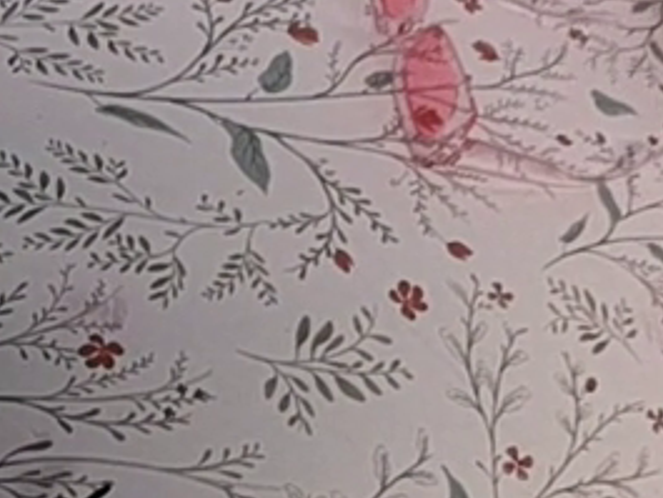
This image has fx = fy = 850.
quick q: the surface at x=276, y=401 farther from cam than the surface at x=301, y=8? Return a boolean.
False
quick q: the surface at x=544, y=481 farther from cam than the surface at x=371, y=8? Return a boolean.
False
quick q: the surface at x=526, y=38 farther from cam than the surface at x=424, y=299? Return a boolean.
True
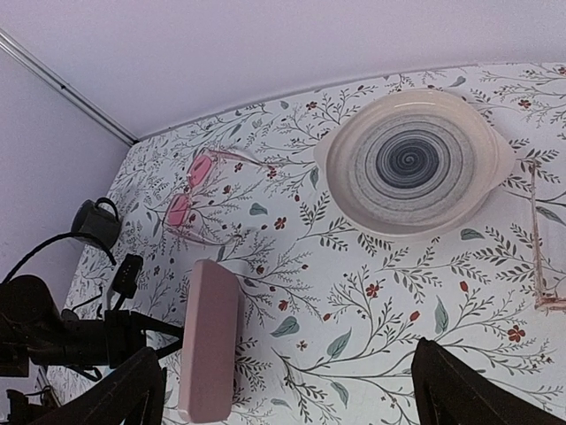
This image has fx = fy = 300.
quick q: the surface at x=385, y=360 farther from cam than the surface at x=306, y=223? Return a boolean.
False
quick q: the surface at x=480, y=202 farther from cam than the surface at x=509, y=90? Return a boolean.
False
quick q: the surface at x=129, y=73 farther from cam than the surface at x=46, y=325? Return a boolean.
True
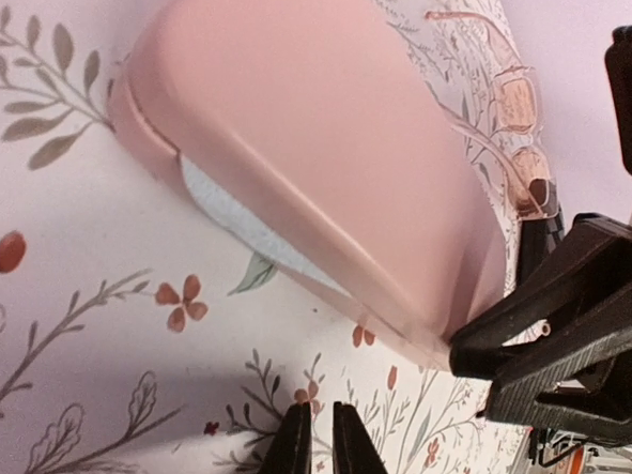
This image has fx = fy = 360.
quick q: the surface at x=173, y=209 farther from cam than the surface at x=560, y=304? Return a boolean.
False
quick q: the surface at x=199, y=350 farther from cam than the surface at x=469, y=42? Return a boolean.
False
